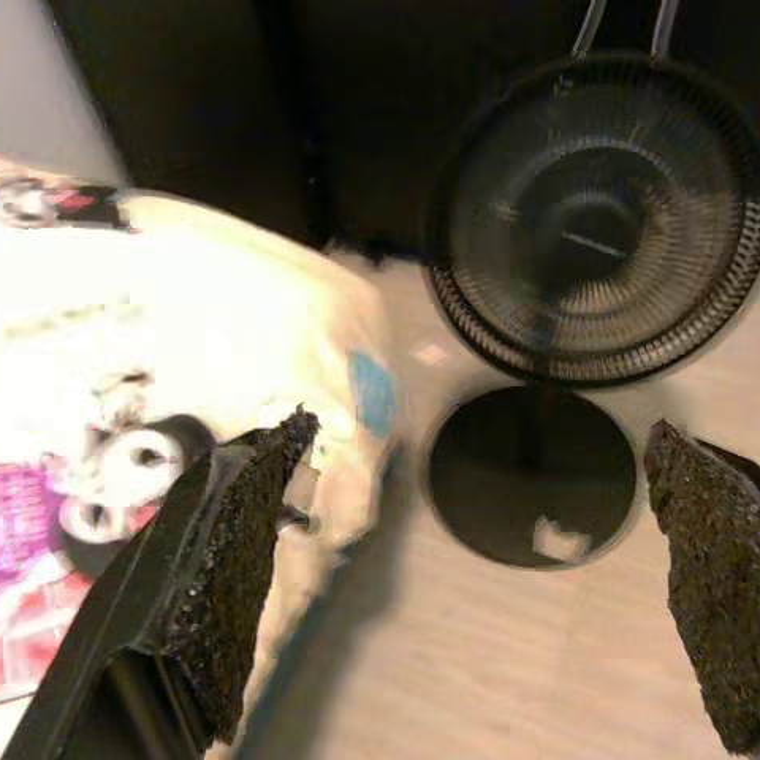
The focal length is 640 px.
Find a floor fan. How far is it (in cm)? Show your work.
Position in the image: (599, 220)
Opposite edges: (432, 200), (702, 346)
Span in the image = sqrt((702 - 432)^2 + (346 - 200)^2) = 307 px
True span: about 31.5 cm
Depth = focal length * true span / span in the image = 640 * 31.5 / 307 = 65.7 cm
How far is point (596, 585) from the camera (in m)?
0.884
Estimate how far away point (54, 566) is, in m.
0.446
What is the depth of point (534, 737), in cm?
78.1
